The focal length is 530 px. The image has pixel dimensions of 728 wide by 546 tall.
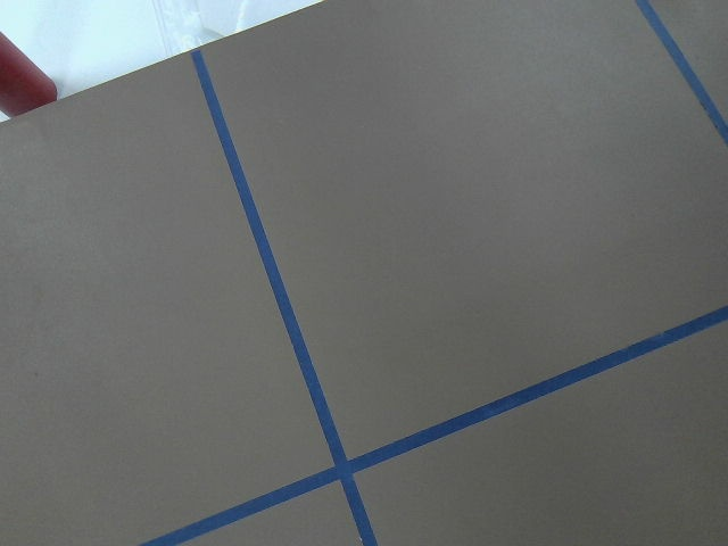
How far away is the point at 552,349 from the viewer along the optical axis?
415mm

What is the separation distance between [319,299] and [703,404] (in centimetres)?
30.6

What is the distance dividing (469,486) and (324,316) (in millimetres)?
170

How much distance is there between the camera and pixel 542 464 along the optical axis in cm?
39.6

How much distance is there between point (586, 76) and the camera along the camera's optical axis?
470mm

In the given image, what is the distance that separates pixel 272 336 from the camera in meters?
0.43

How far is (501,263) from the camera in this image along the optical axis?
17.10 inches

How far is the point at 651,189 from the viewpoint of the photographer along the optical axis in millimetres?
441

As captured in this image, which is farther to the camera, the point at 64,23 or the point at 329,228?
the point at 64,23

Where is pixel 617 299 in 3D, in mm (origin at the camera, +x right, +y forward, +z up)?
(201, 421, -19)

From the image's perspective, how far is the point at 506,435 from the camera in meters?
0.40

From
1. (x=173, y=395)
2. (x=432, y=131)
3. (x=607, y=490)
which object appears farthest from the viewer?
(x=432, y=131)

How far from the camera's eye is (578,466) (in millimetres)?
394

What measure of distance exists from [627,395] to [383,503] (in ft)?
0.66

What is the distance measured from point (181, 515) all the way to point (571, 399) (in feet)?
1.02

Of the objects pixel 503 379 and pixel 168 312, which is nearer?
pixel 503 379

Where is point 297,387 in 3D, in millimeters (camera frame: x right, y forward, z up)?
(-53, 421, -89)

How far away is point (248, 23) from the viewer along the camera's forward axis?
621 mm

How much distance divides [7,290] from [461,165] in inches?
15.98

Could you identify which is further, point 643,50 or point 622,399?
point 643,50

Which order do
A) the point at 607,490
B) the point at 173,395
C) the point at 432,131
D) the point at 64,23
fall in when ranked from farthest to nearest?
the point at 64,23 > the point at 432,131 > the point at 173,395 > the point at 607,490

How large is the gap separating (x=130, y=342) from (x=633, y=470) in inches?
15.95

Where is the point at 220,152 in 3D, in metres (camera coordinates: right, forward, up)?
(-0.129, 0.474, 0.110)
